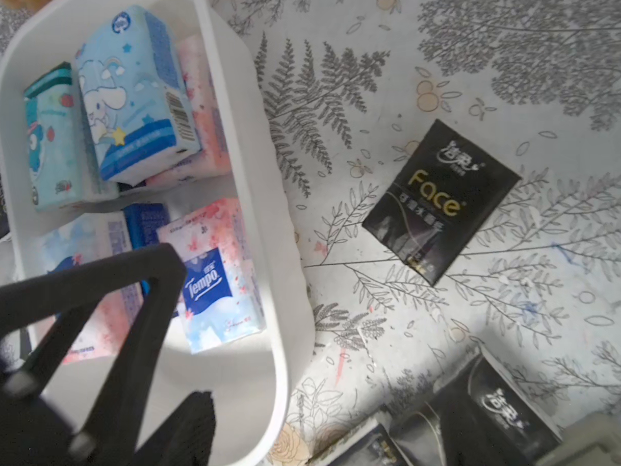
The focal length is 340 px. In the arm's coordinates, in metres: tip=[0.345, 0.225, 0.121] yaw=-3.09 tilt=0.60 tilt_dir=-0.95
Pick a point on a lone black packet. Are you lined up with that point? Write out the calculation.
Lone black packet: at (441, 201)
Where the gripper would land if it went straight down: (393, 317)
Gap right in the image ≈ 0.027 m
Gap up in the image ≈ 0.060 m
Image right, in the arm's axes = (cos(yaw), sin(yaw)) = (cos(-3.09), sin(-3.09)) = (-0.999, -0.052)
Image up, in the arm's axes = (-sin(yaw), cos(yaw)) = (0.052, -0.999)
Move = gap right × image right + gap up × image up = 0.027 × (-0.999, -0.052) + 0.060 × (0.052, -0.999) = (-0.024, -0.061) m
Goal = tip + move = (0.345, 0.225) + (-0.024, -0.061) = (0.321, 0.164) m
Length of the move = √((-0.024)² + (-0.061)²) = 0.066 m
Lined up (within 0.02 m)? 0.066 ≥ 0.02, so no
